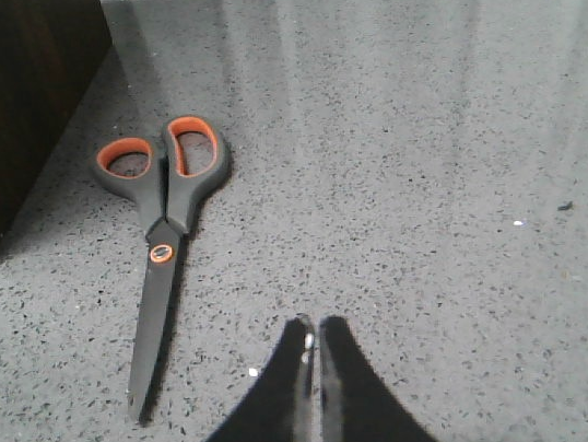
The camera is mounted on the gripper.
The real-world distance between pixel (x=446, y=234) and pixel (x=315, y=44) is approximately 23.3 centimetres.
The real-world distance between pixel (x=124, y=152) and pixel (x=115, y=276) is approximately 10.0 centimetres.
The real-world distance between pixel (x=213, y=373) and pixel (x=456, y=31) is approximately 33.8 centimetres.
